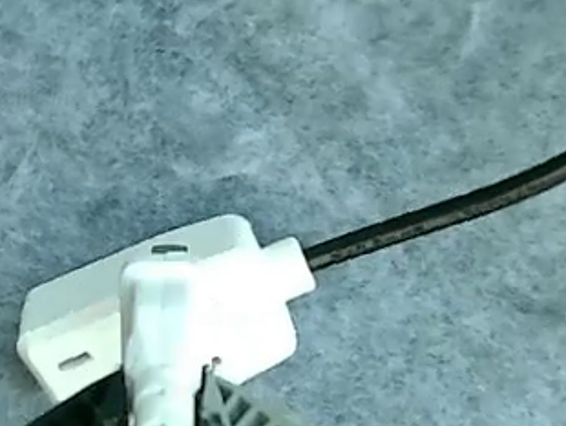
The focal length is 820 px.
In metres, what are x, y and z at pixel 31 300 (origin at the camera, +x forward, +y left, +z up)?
(0.162, 0.051, -0.018)

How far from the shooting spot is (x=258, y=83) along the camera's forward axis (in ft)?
0.533

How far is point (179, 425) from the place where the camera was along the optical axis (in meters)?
0.119

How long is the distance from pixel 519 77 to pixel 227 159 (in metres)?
0.059

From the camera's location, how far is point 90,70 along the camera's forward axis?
156 mm

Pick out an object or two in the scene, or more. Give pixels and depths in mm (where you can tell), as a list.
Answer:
- white plug [163,324]
- white outlet socket [72,335]: 151 mm

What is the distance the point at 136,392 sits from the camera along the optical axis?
12.3 cm

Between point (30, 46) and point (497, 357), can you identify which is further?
point (497, 357)

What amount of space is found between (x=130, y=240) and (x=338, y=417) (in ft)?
0.215

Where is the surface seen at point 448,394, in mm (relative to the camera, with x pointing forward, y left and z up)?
(194, -38, -42)

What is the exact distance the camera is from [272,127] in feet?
0.545

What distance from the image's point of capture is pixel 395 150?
0.565 feet

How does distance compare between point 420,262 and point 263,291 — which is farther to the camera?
point 420,262

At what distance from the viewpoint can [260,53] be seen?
0.161m

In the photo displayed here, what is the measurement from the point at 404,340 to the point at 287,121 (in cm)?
5.8

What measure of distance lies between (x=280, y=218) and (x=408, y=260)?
0.098 feet

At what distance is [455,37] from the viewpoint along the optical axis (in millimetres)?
167
